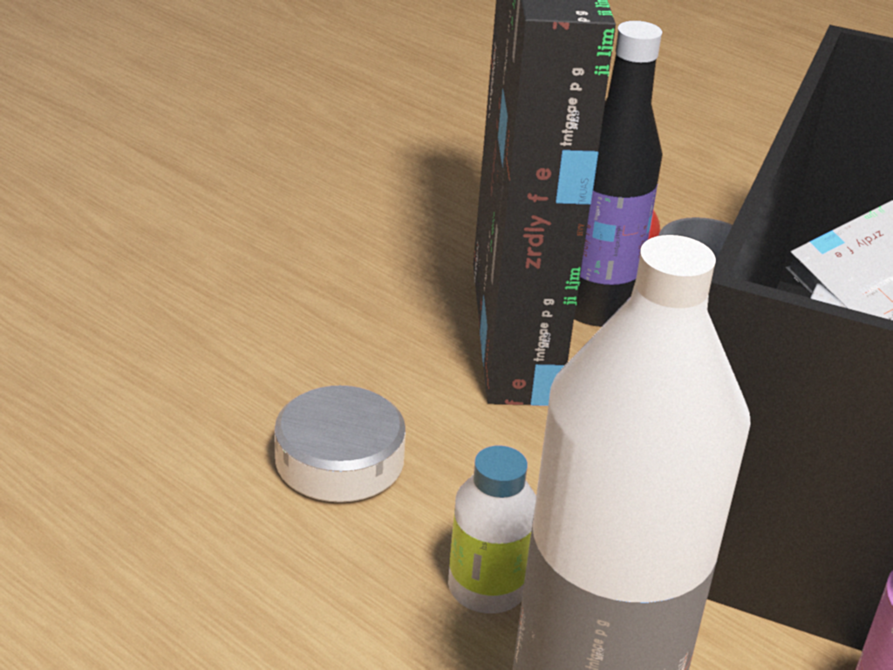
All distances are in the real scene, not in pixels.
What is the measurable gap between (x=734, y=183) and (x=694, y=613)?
686mm

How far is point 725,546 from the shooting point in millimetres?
795

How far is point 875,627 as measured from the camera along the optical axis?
69.2 centimetres

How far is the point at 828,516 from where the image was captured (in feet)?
2.48

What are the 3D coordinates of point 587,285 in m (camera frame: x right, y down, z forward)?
(0.107, -0.037, 1.030)

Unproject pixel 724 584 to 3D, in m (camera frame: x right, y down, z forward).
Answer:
(0.166, 0.149, 0.811)

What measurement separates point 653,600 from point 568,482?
0.231ft

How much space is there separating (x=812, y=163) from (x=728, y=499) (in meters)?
0.52

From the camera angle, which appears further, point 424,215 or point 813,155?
point 424,215

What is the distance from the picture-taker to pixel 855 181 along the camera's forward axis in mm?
1040

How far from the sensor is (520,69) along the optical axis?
81.3 cm

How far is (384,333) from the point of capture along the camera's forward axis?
1.02 meters

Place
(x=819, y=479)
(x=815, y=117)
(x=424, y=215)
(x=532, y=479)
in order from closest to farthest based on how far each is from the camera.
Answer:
(x=819, y=479), (x=532, y=479), (x=815, y=117), (x=424, y=215)

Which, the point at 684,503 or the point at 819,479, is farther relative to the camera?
the point at 819,479

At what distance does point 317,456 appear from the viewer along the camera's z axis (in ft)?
2.80

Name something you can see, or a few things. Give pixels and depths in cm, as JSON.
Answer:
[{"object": "bottle", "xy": [492, 532], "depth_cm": 76.5}]

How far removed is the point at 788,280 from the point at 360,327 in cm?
35.5

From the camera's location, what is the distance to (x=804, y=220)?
1074 millimetres
